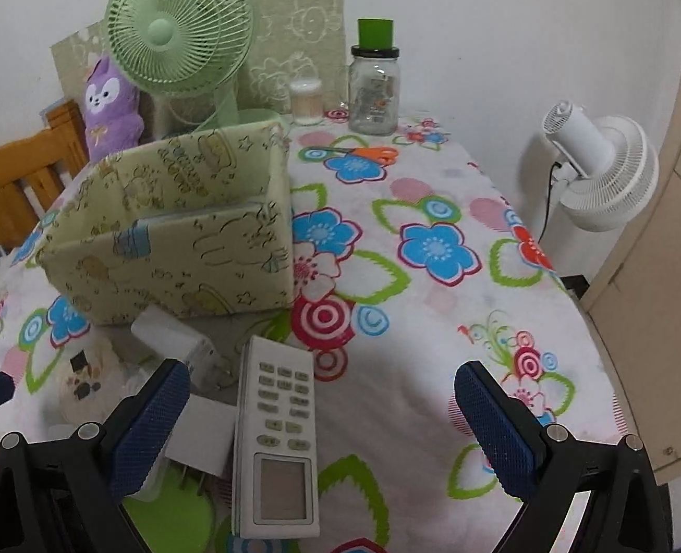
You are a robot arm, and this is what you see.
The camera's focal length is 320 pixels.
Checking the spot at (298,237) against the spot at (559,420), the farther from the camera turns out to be the spot at (298,237).
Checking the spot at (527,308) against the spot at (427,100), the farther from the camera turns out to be the spot at (427,100).
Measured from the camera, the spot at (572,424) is 17.6 cm away.
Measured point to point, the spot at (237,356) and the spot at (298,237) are 13.4 cm apart.
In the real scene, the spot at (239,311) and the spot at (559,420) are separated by 26.0 cm, point to point.
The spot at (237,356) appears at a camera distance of 22.2 cm.
